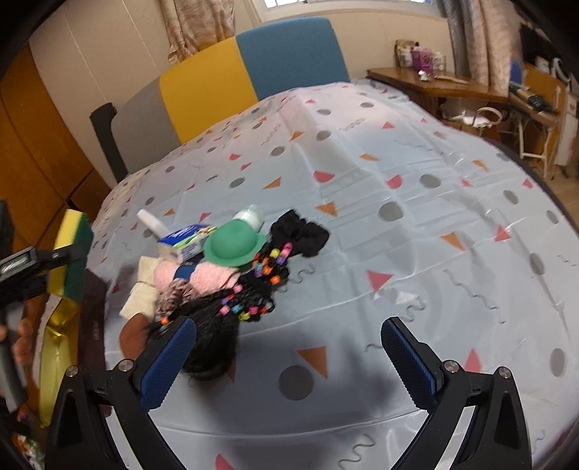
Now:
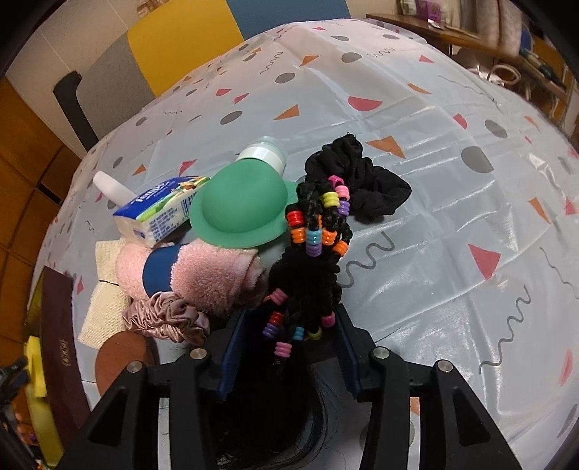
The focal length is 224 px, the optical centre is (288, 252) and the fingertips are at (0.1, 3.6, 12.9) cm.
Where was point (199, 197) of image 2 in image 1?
[210, 239]
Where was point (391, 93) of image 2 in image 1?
[343, 167]
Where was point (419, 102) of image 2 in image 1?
[361, 172]
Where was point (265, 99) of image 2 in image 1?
[261, 170]
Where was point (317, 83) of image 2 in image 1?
[297, 158]
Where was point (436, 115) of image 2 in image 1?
[371, 182]
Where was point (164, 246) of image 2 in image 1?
[187, 263]
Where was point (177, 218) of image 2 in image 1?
[196, 249]
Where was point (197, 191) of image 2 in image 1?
[209, 235]
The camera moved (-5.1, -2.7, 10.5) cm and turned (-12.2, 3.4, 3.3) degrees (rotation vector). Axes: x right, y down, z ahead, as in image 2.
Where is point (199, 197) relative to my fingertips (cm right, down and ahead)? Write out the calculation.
Match in image 1: (210, 239)
Lens distortion: too large to triangulate
Depth ≈ 14.4 cm
Right of the camera ≈ -6.2 cm
Down from the camera ≈ -3.9 cm
Offset = (right, down, depth) - fingertips = (-6.2, -3.9, 14.4) - (0.1, 3.6, 12.9) = (-6.3, -7.5, 1.5) cm
Would closing now pinch that exact spot? no
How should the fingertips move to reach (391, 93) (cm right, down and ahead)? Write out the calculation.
Match in image 1: (343, 167)
Lens distortion: too large to triangulate
Depth ≈ 16.7 cm
Right of the camera ≈ 10.6 cm
Down from the camera ≈ -16.3 cm
Offset = (right, down, depth) - fingertips = (10.6, -16.3, 16.7) - (0.1, 3.6, 12.9) = (10.5, -19.9, 3.8) cm
Would closing now pinch that exact spot? no
